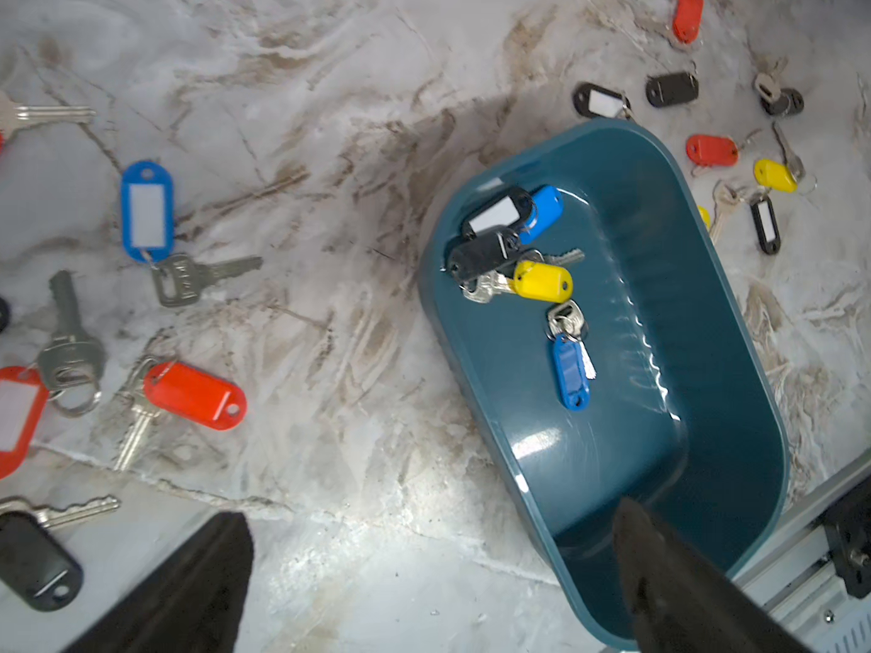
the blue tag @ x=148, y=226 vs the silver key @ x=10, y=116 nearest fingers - The blue tag
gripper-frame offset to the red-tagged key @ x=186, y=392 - Left 0.123 m, down 0.049 m and forward 0.104 m
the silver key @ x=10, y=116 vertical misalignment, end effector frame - Up 0.067 m
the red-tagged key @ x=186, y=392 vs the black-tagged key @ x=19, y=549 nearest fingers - The red-tagged key
